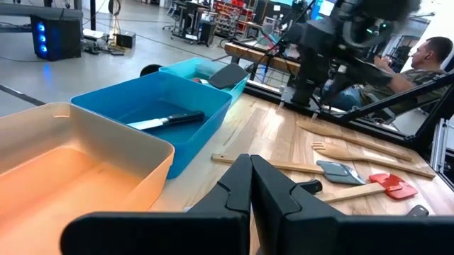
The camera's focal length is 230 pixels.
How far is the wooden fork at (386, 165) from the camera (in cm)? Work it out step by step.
Real span ≈ 28.9 cm
Endpoints: (311, 145), (432, 178)
Span in pixels = sqrt((432 - 311)^2 + (178 - 145)^2) = 125 px
Distance from the camera = focal length * real span / span in pixels = 230 * 28.9 / 125 = 53.2 cm
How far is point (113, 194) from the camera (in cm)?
28.0
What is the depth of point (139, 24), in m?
5.212
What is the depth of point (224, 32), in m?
4.615
